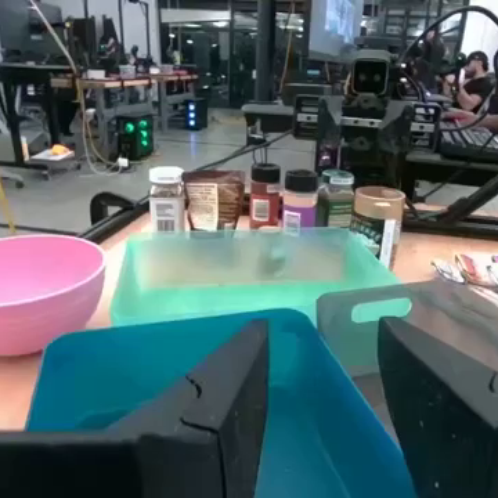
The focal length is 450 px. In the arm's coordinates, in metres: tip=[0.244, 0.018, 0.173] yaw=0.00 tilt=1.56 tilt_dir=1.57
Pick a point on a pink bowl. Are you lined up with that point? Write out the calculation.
Pink bowl: at (4, 309)
Where the gripper would land if lowered vertically: below the picture
Offset right in the picture ≈ -0.208 m
Offset up in the picture ≈ 0.198 m
Picture right, in the arm's axes = (cos(yaw), sin(yaw)) = (cos(0.00), sin(0.00)) = (1.000, 0.000)
Picture up, in the arm's axes = (-sin(yaw), cos(yaw)) = (0.000, 1.000)
Move = offset right · picture right + offset up · picture up = -0.208 · (1.000, 0.000) + 0.198 · (0.000, 1.000) = (-0.208, 0.198) m
New position = tip + move = (0.244, 0.018) + (-0.208, 0.198) = (0.036, 0.216) m
Distance to move = √((-0.208)² + 0.198²) = 0.287 m
Lined up (within 0.02 m)? 0.287 ≥ 0.02, so no
